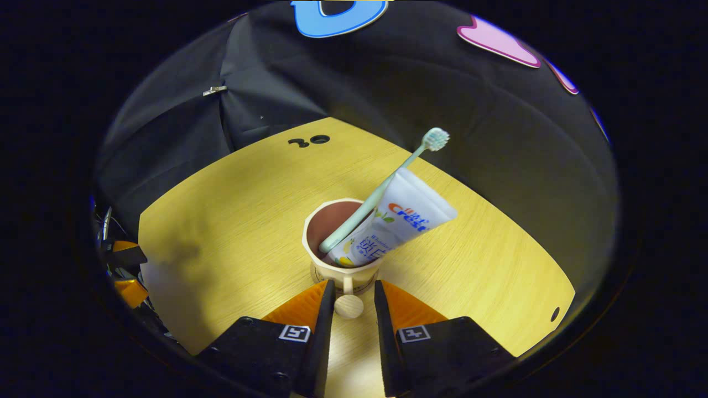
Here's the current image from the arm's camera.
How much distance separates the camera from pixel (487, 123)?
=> The estimated depth of pixel (487, 123) from the camera is 8.1 in.
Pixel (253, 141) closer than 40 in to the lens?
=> Yes.
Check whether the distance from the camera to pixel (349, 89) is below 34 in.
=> Yes.
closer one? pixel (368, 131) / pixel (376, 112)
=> Comparing pixel (368, 131) and pixel (376, 112), the smaller distance from the camera belongs to pixel (376, 112).
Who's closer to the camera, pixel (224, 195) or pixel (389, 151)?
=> Of the two, pixel (224, 195) and pixel (389, 151), the one nearest the camera is pixel (224, 195).
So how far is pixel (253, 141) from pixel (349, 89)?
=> The distance from pixel (253, 141) to pixel (349, 89) is 23.2 in.
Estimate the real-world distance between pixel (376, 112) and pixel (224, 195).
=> The distance of pixel (376, 112) from pixel (224, 195) is about 16.5 in.
